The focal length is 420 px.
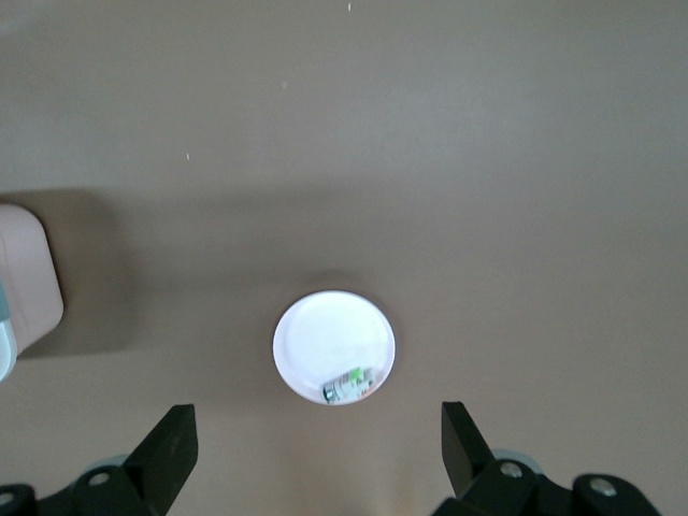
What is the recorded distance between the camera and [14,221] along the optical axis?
0.55 metres

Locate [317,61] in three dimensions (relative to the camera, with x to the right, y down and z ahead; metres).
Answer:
(-0.038, -0.263, 0.551)

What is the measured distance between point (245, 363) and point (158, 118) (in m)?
0.38

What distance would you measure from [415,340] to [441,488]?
280 mm

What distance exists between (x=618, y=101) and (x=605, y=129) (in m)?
0.04

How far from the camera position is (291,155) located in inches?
22.84

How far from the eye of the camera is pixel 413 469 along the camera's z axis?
2.287ft

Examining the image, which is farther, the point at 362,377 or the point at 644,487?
the point at 644,487

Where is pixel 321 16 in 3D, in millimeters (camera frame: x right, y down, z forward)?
(-32, -317, 538)

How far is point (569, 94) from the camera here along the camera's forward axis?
1.823 feet

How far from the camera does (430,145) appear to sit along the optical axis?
0.57 m

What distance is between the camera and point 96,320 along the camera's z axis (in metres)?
0.64

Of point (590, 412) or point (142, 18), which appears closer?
point (142, 18)

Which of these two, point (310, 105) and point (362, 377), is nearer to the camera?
point (310, 105)

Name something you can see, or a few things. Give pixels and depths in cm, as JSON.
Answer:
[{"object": "box", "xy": [28, 286], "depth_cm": 54.7}, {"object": "component", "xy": [346, 383], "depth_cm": 63.0}]

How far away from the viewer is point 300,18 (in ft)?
1.77

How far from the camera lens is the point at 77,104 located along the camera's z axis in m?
0.57

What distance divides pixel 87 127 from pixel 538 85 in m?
0.62
